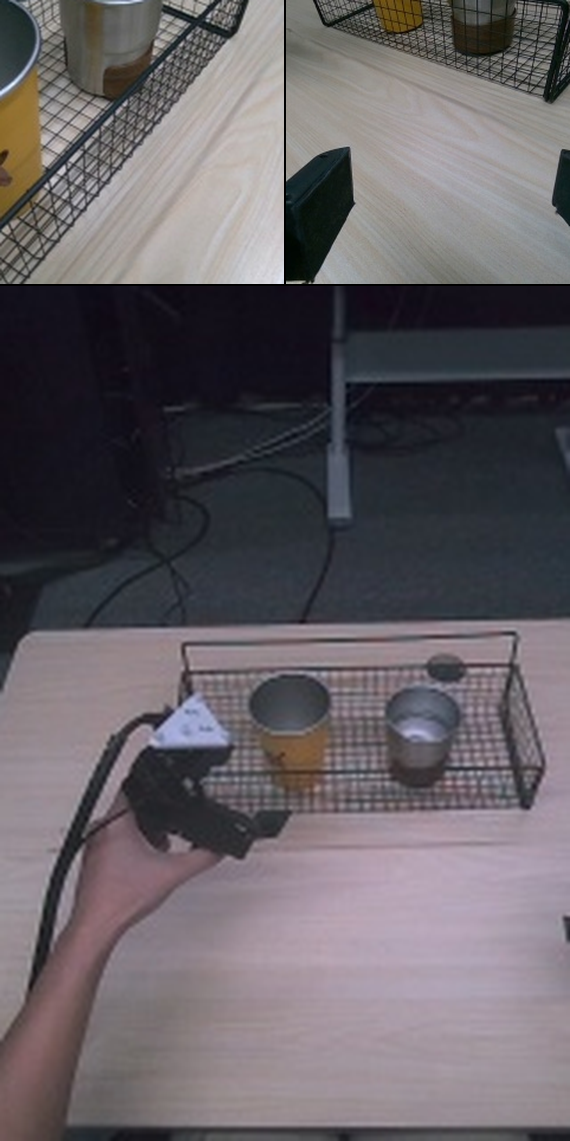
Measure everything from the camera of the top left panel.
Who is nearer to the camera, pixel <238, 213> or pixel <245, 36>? In the comparison between pixel <238, 213> and pixel <245, 36>, the closer to the camera is pixel <238, 213>.
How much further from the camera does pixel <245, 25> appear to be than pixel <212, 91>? Along the optical axis, pixel <245, 25> is offset behind pixel <212, 91> by 6.2cm.
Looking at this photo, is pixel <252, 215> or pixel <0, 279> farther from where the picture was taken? Between pixel <252, 215> and pixel <0, 279>, the greater distance from the camera belongs to pixel <252, 215>.
